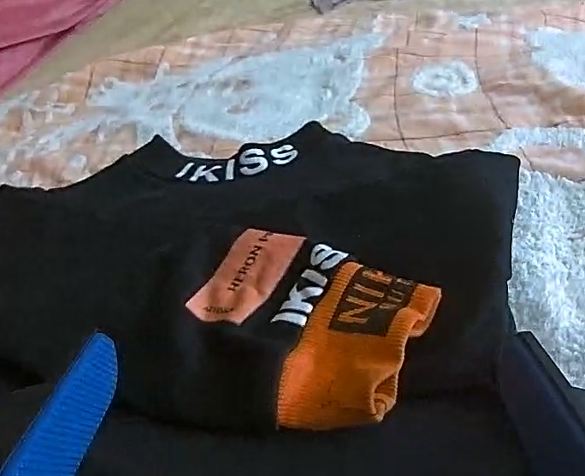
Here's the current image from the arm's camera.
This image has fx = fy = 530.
What's the depth to point (350, 211)?
(A) 20.1 inches
(B) 32.8 inches
(C) 12.3 inches

(C) 12.3 inches

need distance point (158, 112) to point (413, 232)
(A) 13.6 inches
(B) 20.5 inches

(A) 13.6 inches

i need the depth for point (45, 217)
(A) 6.2 inches
(B) 14.6 inches
(C) 9.6 inches
(D) 22.3 inches

(B) 14.6 inches

Not the pixel distance, the real one: how far is point (350, 211) from point (147, 460)?
(A) 7.1 inches
(B) 1.6 inches
(C) 3.4 inches

(A) 7.1 inches

I'm trying to figure out if point (147, 460) or point (158, 258) is closer to the camera. Which?
(A) point (158, 258)
(B) point (147, 460)

(B) point (147, 460)

Say whether point (158, 112) is located less than 50 inches from the camera that shot this.
(A) No
(B) Yes

(B) Yes

Compute the depth of point (413, 232) in camera coordinates.
(A) 22.1 inches
(B) 11.1 inches
(C) 15.7 inches

(B) 11.1 inches

